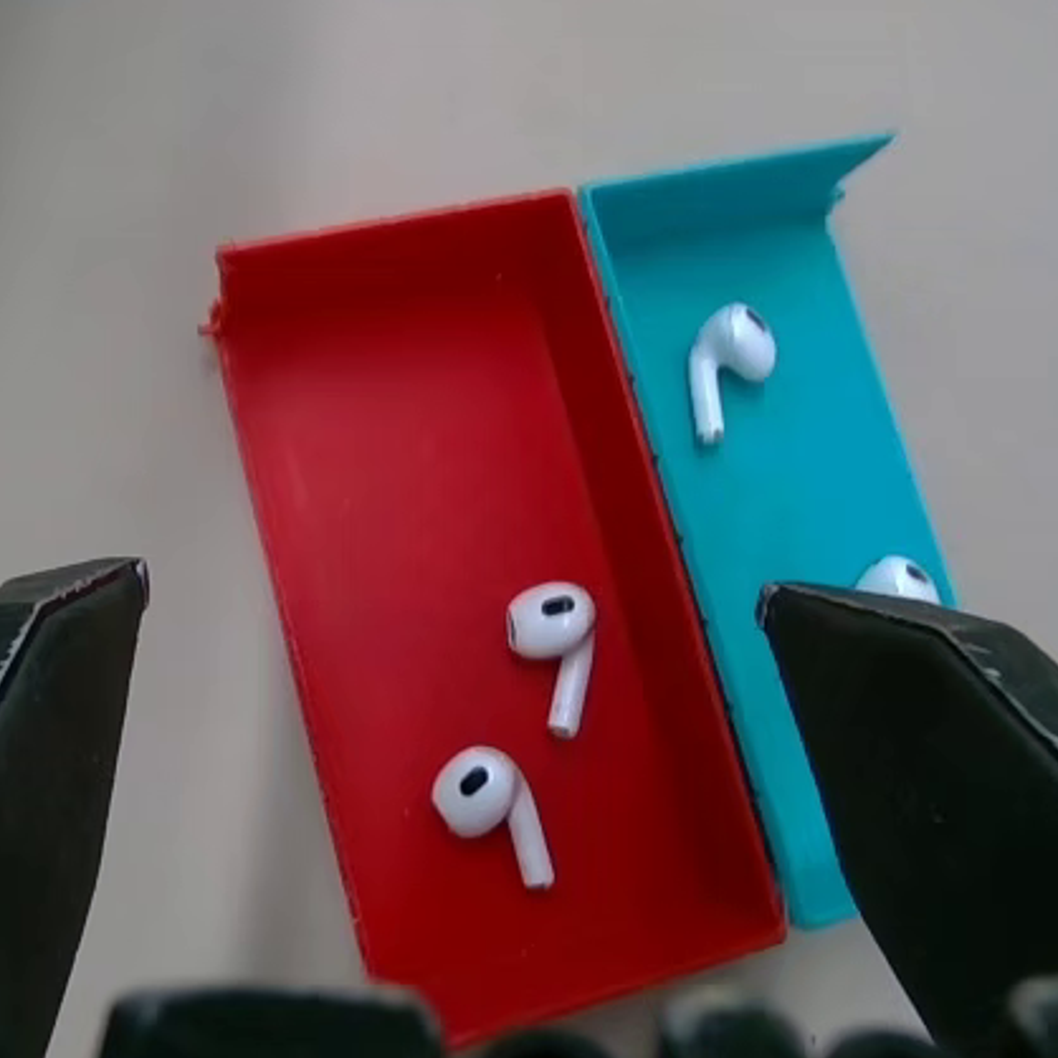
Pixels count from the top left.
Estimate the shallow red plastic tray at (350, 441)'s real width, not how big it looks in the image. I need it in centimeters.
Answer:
7.9 cm.
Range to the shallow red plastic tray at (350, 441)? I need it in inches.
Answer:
8.3 in.
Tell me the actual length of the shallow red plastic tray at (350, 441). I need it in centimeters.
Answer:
15.1 cm.
